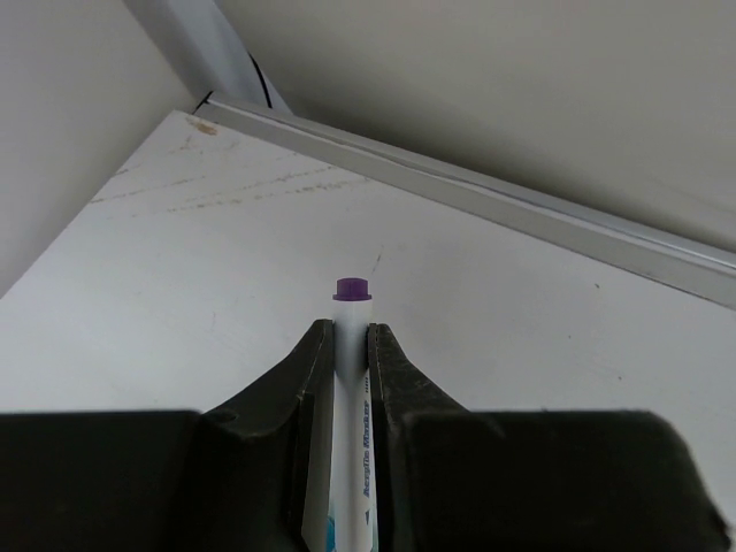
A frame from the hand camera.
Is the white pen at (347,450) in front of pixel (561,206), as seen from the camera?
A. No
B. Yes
B
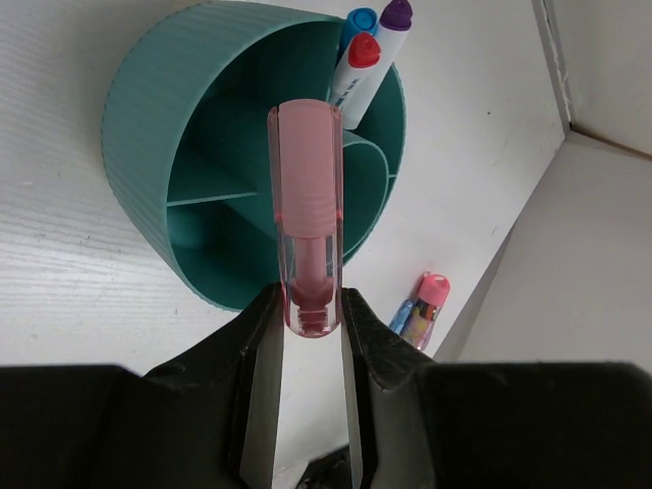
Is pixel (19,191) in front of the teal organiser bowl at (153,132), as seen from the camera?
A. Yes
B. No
B
